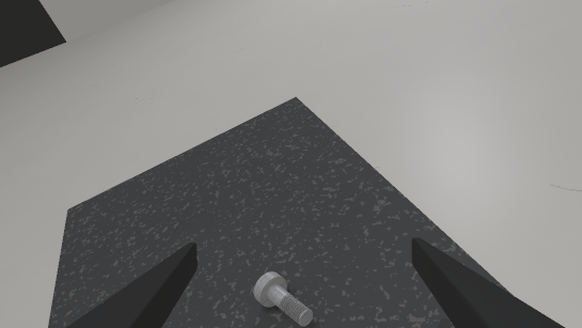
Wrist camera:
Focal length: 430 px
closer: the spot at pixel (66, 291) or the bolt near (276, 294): bolt near (276, 294)
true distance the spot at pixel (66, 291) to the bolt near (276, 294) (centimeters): 14.9
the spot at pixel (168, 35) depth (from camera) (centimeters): 70.9
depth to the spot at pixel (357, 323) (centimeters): 18.0
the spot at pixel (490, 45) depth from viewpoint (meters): 0.330
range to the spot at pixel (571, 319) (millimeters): 154
